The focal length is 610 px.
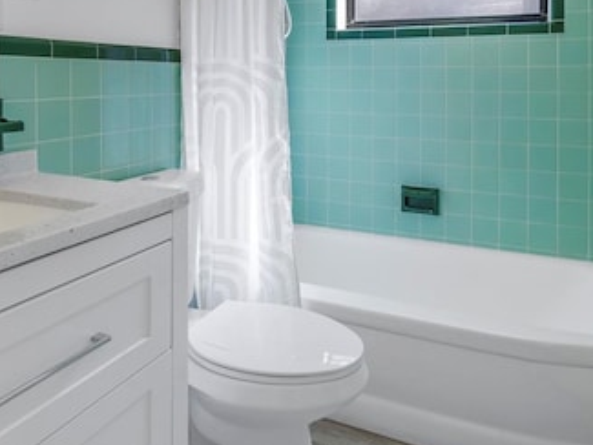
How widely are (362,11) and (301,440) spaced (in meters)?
1.96

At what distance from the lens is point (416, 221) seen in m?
2.79

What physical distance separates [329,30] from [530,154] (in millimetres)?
1005

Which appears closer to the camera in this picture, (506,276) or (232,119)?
(232,119)

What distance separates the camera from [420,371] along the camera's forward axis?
2020 mm

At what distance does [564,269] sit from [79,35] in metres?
2.01

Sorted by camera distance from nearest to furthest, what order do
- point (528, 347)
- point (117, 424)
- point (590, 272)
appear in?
point (117, 424)
point (528, 347)
point (590, 272)

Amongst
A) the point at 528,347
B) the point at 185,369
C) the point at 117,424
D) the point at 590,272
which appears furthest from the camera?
the point at 590,272

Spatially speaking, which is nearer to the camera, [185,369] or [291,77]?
[185,369]

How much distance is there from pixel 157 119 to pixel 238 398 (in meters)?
0.97

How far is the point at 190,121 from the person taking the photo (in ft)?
6.77

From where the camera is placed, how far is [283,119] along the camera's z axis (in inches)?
79.8

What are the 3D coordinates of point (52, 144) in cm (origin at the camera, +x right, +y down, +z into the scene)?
(-65, -21, 156)

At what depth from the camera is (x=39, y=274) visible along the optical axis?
0.87 metres

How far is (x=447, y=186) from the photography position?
2.71 meters

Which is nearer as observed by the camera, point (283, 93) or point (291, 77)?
point (283, 93)

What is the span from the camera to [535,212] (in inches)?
103

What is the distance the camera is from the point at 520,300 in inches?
103

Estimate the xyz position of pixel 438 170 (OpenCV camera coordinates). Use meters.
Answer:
(0.60, -0.23, 2.71)

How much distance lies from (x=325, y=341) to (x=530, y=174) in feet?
4.52

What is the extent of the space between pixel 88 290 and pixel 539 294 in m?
2.06

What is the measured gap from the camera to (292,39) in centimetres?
283

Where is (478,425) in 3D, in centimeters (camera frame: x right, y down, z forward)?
(54, 61, 198)
